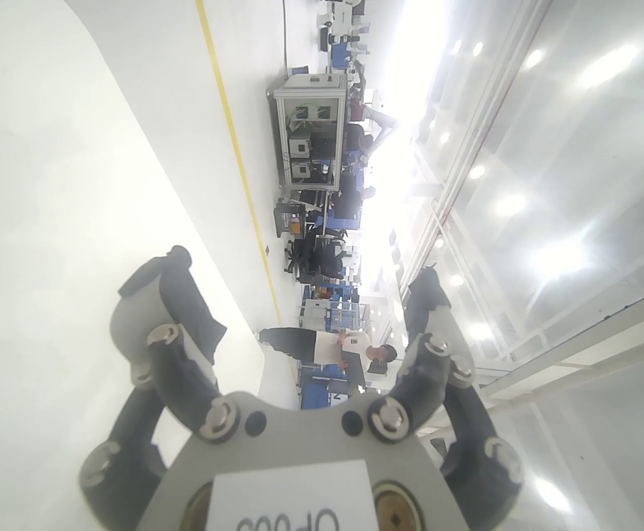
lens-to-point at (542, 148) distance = 12.2 feet
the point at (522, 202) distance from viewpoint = 13.3 feet
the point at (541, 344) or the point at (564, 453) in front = the point at (564, 453)
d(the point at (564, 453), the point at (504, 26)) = 24.0 feet
